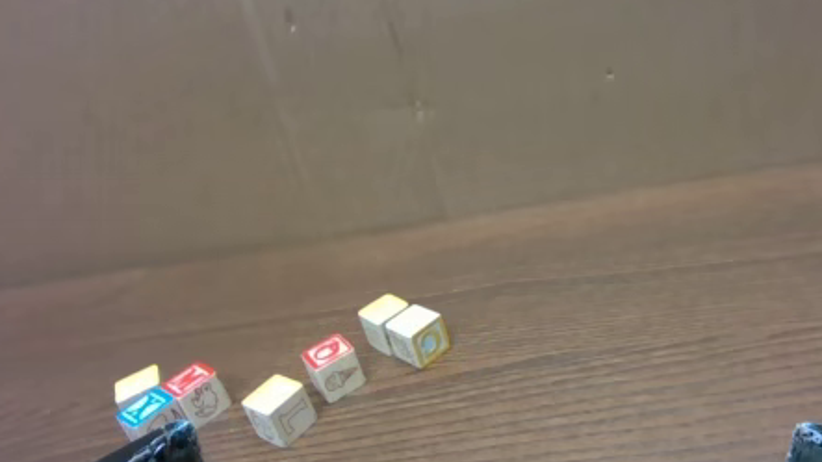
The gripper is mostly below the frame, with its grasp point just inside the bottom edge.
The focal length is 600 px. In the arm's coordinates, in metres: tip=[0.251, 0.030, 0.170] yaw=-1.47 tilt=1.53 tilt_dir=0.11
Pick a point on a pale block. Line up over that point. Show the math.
Pale block: at (279, 407)
Where the gripper would land: below the image
Error right in the image ≈ -0.174 m
Error up in the image ≈ 0.218 m
Image right, in the arm's axes = (cos(yaw), sin(yaw)) = (cos(-1.47), sin(-1.47)) = (0.101, -0.995)
Image up, in the arm's axes = (-sin(yaw), cos(yaw)) = (0.995, 0.101)
Move = error right × image right + error up × image up = -0.174 × (0.101, -0.995) + 0.218 × (0.995, 0.101) = (0.199, 0.195) m
New position = tip + move = (0.251, 0.030) + (0.199, 0.195) = (0.450, 0.225) m
Distance to move = √(0.199² + 0.195²) = 0.279 m
Lined up before moving (within 0.02 m)? 0.279 ≥ 0.02, so no
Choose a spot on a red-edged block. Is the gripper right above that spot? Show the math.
Red-edged block: at (195, 386)
Where the gripper would land: below the image
Error right in the image ≈ -0.249 m
Error up in the image ≈ 0.253 m
Image right, in the arm's axes = (cos(yaw), sin(yaw)) = (cos(-1.47), sin(-1.47)) = (0.101, -0.995)
Image up, in the arm's axes = (-sin(yaw), cos(yaw)) = (0.995, 0.101)
Move = error right × image right + error up × image up = -0.249 × (0.101, -0.995) + 0.253 × (0.995, 0.101) = (0.227, 0.273) m
New position = tip + move = (0.251, 0.030) + (0.227, 0.273) = (0.478, 0.303) m
Distance to move = √(0.227² + 0.273²) = 0.355 m
Lined up (within 0.02 m)? 0.355 ≥ 0.02, so no
